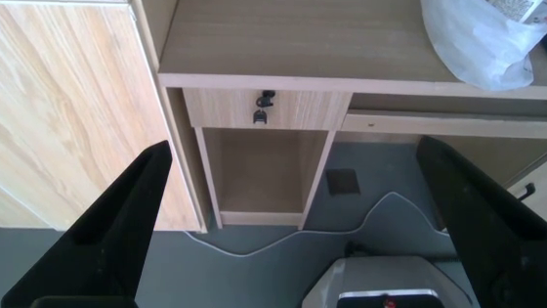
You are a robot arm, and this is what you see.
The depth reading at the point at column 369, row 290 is 728 mm.
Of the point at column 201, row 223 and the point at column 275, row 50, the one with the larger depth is the point at column 201, row 223.
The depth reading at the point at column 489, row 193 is 100 mm.
